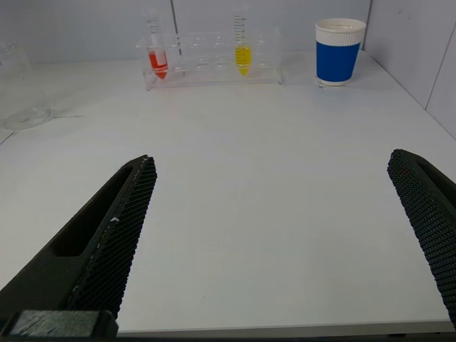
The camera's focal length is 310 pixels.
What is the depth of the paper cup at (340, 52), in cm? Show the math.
Actual span ~ 6.3 cm
Edge pixels: (316, 52), (357, 52)
Span in the image = 357 - 316 = 41 px
Distance = focal length * actual span / span in the image = 310 * 6.3 / 41 = 47.6 cm
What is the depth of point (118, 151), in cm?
38.9
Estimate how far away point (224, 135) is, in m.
0.410
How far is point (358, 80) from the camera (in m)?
0.534
